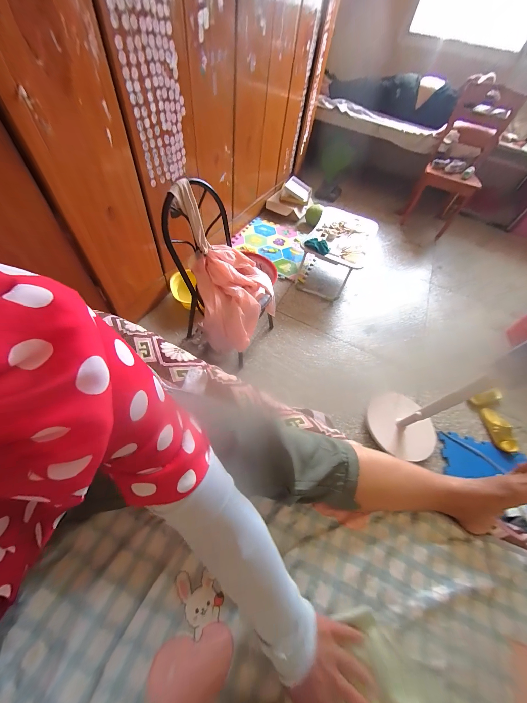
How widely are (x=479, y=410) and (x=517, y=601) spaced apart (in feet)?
3.152

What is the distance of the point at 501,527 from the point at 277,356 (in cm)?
90.3

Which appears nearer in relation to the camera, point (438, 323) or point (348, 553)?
point (348, 553)

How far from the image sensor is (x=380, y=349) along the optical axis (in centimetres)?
129.0

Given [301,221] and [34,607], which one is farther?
[301,221]

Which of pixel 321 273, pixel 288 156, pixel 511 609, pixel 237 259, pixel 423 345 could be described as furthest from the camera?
pixel 288 156

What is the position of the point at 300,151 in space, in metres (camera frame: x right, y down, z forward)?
(0.301, -1.633, 1.969)

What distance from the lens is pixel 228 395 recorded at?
573 mm

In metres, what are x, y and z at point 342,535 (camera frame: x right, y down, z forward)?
(0.143, 0.332, 0.434)

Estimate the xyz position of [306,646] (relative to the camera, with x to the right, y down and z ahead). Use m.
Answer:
(0.057, 0.389, 0.317)

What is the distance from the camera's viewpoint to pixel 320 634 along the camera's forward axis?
0.357 m

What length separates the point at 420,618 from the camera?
39.1cm

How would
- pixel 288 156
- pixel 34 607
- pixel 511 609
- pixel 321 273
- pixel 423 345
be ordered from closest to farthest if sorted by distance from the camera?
pixel 34 607 → pixel 511 609 → pixel 423 345 → pixel 321 273 → pixel 288 156

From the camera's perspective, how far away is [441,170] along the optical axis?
5.879 feet

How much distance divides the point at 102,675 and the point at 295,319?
128.8 centimetres

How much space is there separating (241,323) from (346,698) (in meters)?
0.842

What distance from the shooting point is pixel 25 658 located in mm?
323

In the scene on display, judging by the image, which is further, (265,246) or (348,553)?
(265,246)

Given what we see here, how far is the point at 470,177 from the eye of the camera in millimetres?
1738

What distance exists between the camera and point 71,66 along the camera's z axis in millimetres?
587

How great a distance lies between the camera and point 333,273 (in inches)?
68.07

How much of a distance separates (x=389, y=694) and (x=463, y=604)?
18.7 centimetres

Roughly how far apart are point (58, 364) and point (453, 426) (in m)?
1.422
